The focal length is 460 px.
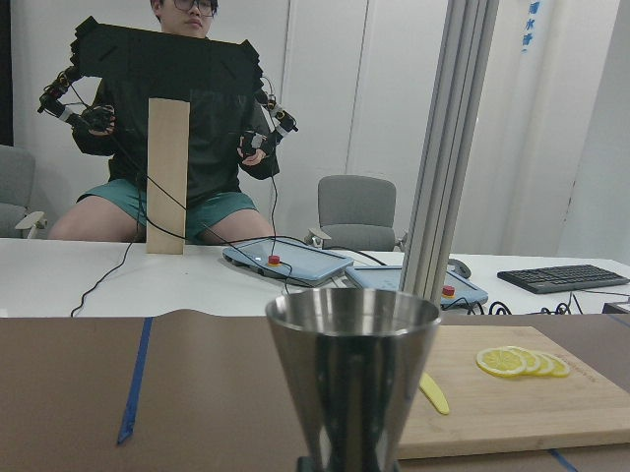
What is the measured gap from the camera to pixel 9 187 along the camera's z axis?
1.952 meters

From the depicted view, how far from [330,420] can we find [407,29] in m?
2.704

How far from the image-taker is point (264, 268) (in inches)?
43.79

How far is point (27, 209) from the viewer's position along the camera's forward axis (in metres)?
1.997

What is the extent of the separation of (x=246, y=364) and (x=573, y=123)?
232.7 cm

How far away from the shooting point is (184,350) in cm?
55.4

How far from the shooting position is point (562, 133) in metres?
2.329

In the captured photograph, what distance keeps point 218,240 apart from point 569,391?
1136 mm

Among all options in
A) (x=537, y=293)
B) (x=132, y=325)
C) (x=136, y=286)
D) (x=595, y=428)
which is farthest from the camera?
(x=537, y=293)

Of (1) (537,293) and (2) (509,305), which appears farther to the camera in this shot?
(1) (537,293)

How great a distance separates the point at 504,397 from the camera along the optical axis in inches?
19.77

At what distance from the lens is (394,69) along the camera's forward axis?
2573mm

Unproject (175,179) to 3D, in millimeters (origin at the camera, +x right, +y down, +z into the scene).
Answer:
(-358, -152, 1174)

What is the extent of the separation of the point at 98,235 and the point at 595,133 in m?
2.246

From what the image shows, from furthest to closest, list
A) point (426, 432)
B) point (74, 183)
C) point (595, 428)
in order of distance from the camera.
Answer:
point (74, 183) → point (595, 428) → point (426, 432)

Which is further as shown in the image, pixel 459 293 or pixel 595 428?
pixel 459 293

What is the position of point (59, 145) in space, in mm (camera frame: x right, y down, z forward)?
(-1240, -453, 2212)

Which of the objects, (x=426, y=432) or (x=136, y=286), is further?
(x=136, y=286)

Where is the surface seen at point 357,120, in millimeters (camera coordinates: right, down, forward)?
(240, -671, 2599)

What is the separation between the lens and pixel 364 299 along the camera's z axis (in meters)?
0.234

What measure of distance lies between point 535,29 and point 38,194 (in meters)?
2.671

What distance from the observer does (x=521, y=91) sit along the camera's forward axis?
2.481 m

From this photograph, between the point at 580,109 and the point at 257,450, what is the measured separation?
95.34 inches
